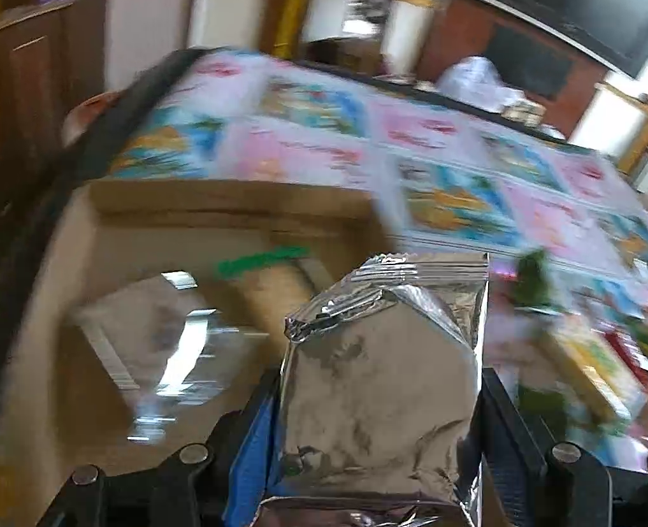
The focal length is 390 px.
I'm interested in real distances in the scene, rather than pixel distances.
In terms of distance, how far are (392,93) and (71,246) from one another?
0.48 m

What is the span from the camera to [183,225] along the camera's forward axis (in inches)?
9.92

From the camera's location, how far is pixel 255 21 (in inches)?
48.66

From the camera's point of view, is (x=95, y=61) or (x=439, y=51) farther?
(x=439, y=51)

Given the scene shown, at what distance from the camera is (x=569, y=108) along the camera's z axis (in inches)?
64.53

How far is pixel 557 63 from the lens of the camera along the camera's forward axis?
144.6 cm

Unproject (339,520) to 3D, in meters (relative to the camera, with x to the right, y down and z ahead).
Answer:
(0.002, 0.065, 0.084)

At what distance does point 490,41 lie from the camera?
137.9 centimetres

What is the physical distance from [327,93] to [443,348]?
17.59 inches

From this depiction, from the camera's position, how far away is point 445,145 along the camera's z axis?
0.45 m

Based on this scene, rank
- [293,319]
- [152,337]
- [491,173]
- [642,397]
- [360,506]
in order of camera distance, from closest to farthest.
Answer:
[360,506]
[293,319]
[152,337]
[642,397]
[491,173]

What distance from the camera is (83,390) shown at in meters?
0.17

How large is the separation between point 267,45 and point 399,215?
123.5cm

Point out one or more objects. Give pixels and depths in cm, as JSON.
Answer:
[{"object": "cardboard box", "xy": [178, 227], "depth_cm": 25.1}, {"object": "silver foil packet", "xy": [382, 386], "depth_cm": 9.8}]

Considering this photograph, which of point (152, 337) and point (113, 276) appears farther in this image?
point (113, 276)

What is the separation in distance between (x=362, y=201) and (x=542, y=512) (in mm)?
232

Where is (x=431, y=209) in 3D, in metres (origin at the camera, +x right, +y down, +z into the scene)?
(0.097, -0.050, 0.346)

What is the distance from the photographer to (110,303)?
179mm
